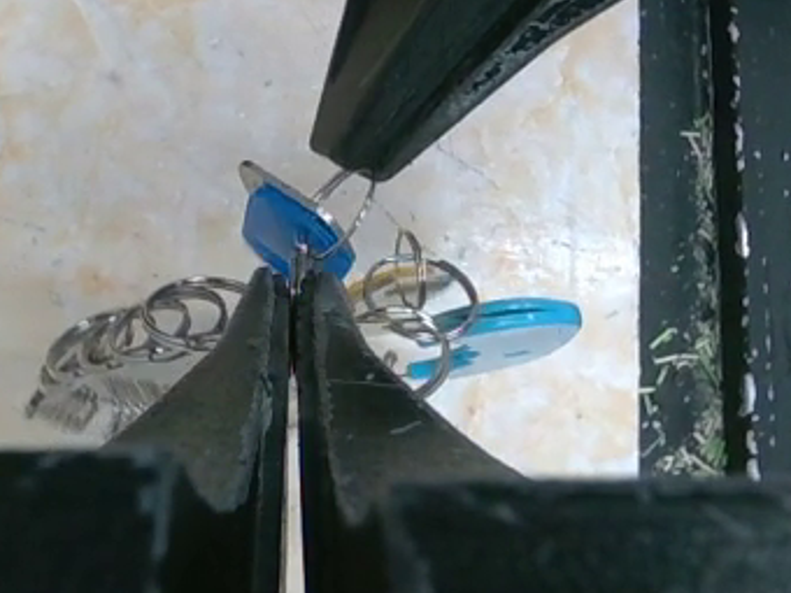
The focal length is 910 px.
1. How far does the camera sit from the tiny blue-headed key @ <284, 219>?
0.154 m.
